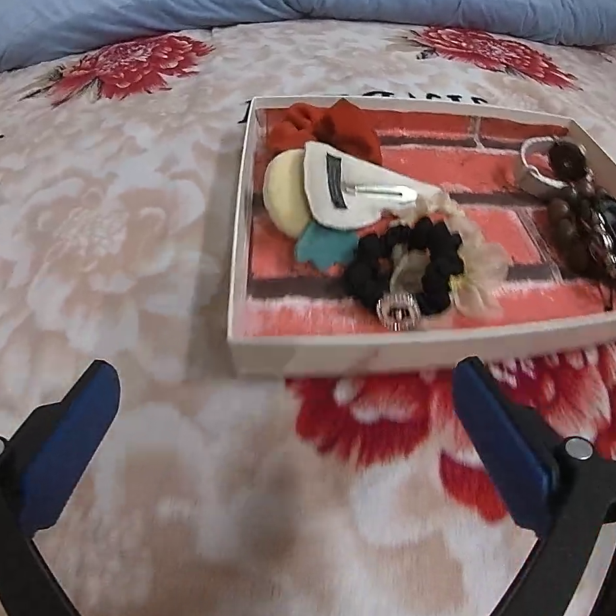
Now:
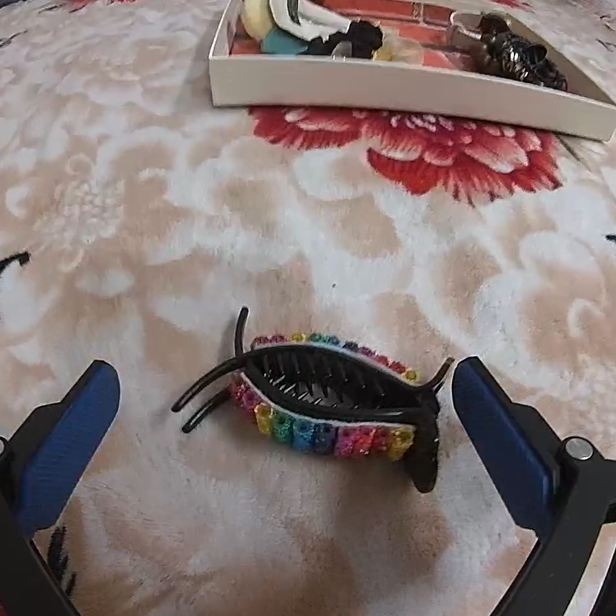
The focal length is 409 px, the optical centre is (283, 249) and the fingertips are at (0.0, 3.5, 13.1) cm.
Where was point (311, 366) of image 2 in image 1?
out of view
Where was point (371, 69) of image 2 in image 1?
[448, 343]
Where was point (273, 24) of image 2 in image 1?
[310, 218]
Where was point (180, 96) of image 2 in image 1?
[190, 345]
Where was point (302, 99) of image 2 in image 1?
[356, 370]
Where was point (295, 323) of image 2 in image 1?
out of view
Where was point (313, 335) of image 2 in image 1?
out of view
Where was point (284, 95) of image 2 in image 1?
[333, 370]
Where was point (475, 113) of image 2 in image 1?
[559, 346]
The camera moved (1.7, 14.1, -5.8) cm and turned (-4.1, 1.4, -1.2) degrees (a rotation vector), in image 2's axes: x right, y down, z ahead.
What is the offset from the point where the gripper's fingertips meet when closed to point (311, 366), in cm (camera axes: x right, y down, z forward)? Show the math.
Same point in image 1: out of view, so can't triangulate
Estimated depth ≈ 12.4 cm
Right of the camera ≈ 0.9 cm
Down from the camera ≈ 3.7 cm
Offset = (right, down, depth) - fingertips = (0.9, 3.7, 12.4) - (0.0, 3.5, 13.1) = (0.9, 0.2, -0.7) cm
Between the fingers? yes
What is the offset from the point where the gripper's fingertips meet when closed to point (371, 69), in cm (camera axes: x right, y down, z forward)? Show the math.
Same point in image 1: (448, 343)
Lens distortion: too large to triangulate
Estimated depth ≈ 22.9 cm
Right of the camera ≈ 5.4 cm
Down from the camera ≈ -11.0 cm
Offset = (right, down, depth) - fingertips = (5.4, -11.0, 22.9) - (0.0, 3.5, 13.1) = (5.4, -14.5, 9.8) cm
Between the fingers? no
